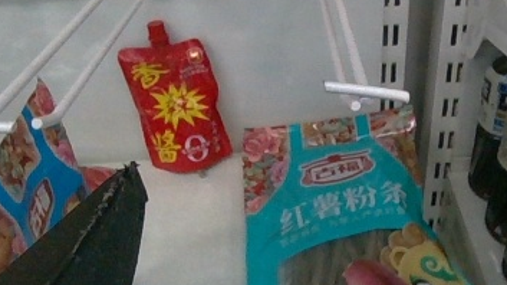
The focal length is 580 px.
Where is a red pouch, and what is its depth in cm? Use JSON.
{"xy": [173, 112], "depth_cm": 62.7}
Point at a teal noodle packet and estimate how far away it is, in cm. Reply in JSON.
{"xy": [356, 279], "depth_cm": 46.6}
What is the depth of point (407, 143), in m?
0.636
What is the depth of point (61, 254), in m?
0.076
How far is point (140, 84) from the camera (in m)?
0.612
